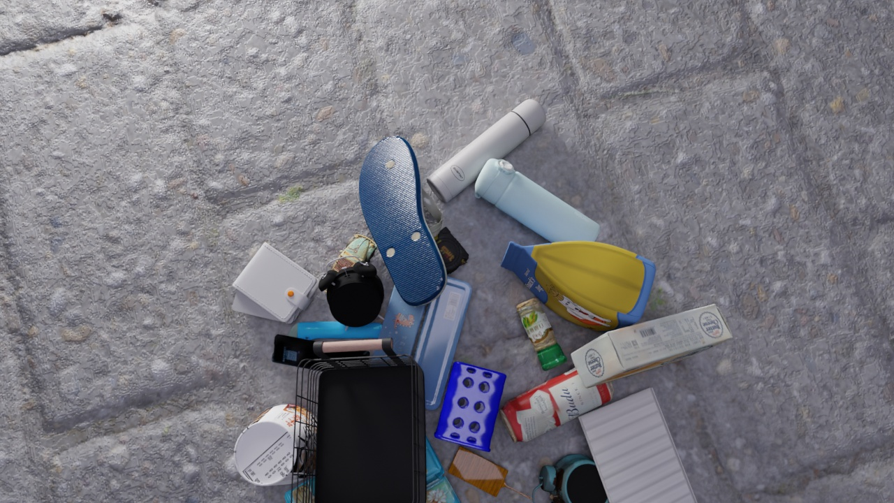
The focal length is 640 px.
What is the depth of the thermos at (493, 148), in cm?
105.2
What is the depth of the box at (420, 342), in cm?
99.3
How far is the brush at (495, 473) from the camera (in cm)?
97.4
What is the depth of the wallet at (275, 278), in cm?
101.5
